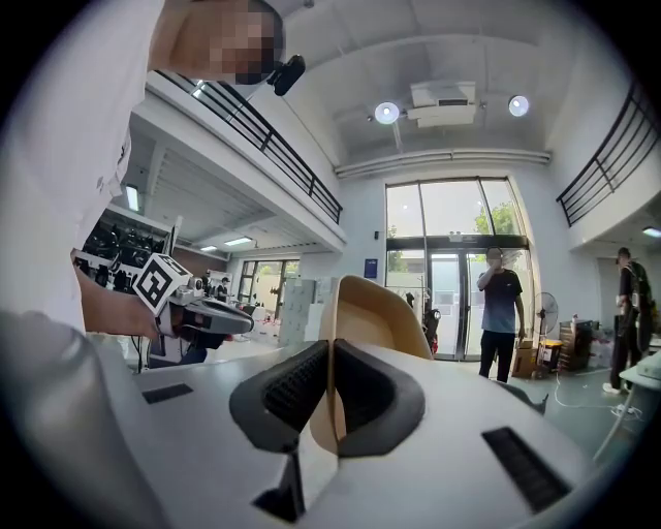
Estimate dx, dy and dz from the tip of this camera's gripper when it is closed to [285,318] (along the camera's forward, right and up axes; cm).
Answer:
(360.9, -114.5, -130.2)

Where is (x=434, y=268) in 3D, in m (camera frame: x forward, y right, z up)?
(3.117, 2.273, -0.080)

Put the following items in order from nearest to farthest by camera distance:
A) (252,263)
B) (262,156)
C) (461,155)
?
(262,156) < (461,155) < (252,263)

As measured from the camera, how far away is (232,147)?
1.328 m

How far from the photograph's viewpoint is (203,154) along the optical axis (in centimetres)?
111.6

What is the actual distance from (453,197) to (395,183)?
161.8 centimetres

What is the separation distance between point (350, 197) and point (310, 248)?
1.829 m

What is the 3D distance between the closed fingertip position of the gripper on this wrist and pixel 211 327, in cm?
18.8

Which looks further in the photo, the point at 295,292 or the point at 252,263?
the point at 252,263

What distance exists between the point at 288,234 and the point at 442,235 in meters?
3.646

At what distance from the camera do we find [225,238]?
12.757 ft

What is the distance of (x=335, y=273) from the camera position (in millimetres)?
3882

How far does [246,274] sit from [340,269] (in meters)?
4.068

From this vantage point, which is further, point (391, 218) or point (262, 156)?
point (391, 218)

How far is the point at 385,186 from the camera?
4.012 m

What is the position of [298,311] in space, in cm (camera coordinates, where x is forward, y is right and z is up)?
(360.4, -77.9, -112.0)

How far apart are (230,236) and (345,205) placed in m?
3.260

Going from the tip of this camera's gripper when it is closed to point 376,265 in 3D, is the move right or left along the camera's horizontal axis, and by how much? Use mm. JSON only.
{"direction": "right", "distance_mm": 1022}

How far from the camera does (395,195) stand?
3891 mm

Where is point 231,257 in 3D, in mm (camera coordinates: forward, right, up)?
(6051, -4272, 289)

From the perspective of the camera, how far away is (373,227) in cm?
371.0

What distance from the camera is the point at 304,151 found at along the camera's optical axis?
2.930 metres

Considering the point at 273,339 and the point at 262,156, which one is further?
the point at 273,339

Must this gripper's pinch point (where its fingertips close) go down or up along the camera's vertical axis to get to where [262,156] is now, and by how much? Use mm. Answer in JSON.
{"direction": "up", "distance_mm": 1401}

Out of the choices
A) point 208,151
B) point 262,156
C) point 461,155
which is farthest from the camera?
point 461,155

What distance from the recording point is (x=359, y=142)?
3.886 metres

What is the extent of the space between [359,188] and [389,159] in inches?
44.01
